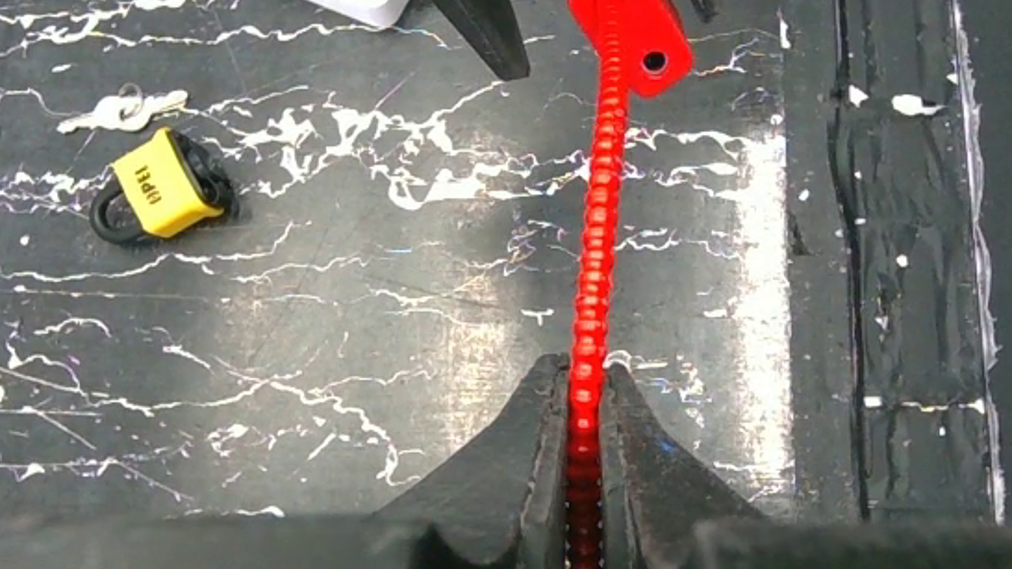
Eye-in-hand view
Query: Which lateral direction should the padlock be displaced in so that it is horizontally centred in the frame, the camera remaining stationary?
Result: right
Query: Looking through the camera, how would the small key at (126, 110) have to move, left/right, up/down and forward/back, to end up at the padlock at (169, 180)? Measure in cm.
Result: 4.4 cm right; 4.4 cm down; 3.7 cm back
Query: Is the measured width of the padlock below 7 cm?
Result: yes
